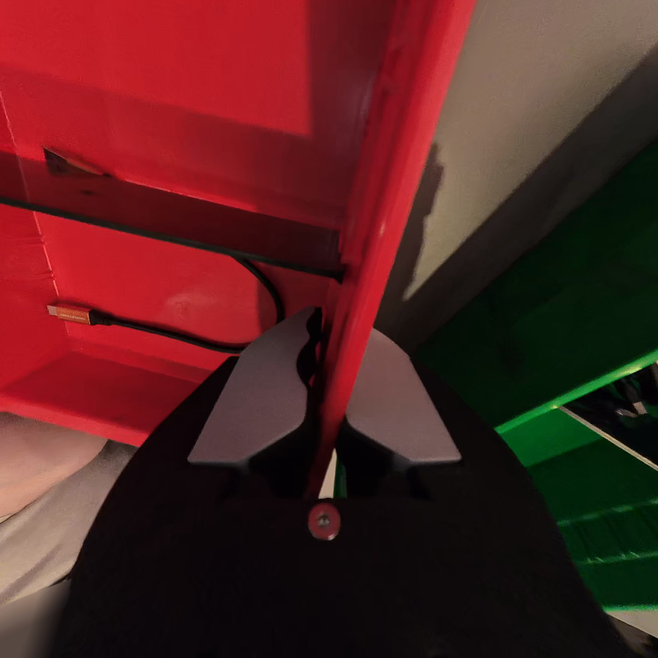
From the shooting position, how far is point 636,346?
81 mm

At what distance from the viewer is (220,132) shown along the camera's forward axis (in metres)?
0.131

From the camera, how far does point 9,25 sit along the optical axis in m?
0.122

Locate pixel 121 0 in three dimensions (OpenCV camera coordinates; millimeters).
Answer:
(-86, -137, 115)

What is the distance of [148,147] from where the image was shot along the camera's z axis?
0.137 metres

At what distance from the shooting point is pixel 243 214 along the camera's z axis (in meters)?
0.131

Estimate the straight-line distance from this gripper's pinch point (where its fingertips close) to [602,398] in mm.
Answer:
195

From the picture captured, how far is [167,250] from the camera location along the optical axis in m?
0.165

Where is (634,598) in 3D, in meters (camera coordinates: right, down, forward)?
(0.205, 0.181, 0.185)

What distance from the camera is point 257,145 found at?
132 millimetres

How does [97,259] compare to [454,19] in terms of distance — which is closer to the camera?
[454,19]

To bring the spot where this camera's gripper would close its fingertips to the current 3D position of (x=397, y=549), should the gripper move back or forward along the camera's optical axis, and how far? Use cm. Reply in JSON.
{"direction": "back", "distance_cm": 9.9}

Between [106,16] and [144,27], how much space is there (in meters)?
0.017

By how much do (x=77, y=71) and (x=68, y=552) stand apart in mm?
453

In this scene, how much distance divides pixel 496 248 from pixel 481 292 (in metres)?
0.029

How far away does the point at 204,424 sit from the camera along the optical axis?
0.240ft

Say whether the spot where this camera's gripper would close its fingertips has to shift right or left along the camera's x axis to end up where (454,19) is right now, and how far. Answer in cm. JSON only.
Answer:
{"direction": "right", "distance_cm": 2.0}

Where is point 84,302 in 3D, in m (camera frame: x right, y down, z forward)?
(-0.167, -0.018, 0.189)

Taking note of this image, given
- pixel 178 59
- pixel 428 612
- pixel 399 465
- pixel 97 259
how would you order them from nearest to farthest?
pixel 428 612 → pixel 399 465 → pixel 178 59 → pixel 97 259

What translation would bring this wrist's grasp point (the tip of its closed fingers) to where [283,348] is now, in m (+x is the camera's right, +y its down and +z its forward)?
(-0.015, 0.014, -0.044)

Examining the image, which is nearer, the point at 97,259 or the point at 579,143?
the point at 579,143

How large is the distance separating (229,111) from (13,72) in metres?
0.104

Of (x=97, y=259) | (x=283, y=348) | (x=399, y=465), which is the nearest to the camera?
(x=399, y=465)

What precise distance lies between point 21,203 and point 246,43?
10.7 cm

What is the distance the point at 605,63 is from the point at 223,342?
0.234 meters

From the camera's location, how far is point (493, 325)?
0.484 ft

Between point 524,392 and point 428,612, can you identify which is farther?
point 524,392
